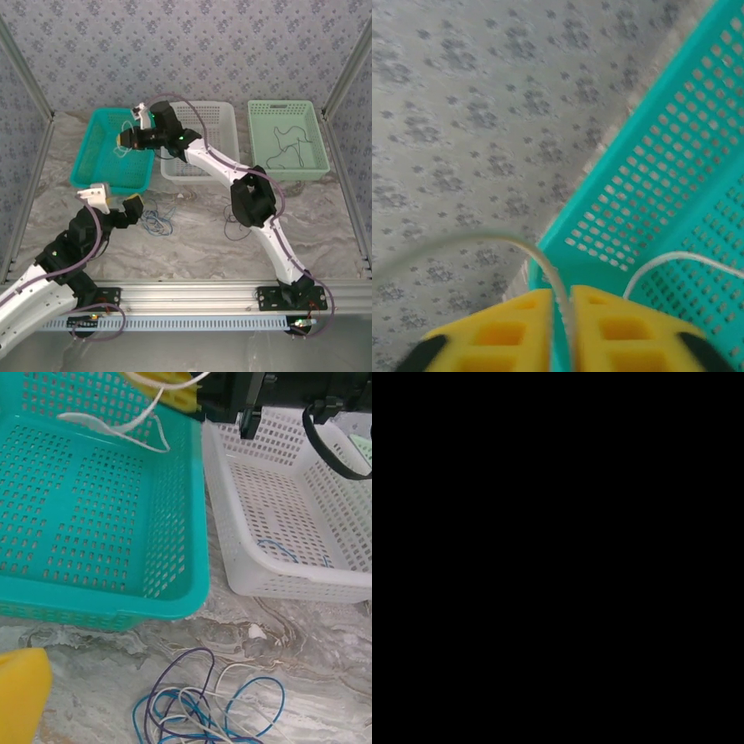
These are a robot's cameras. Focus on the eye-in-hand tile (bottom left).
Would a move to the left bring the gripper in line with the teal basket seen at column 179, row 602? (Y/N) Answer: Y
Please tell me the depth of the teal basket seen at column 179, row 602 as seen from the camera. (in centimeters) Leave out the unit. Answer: 21.8
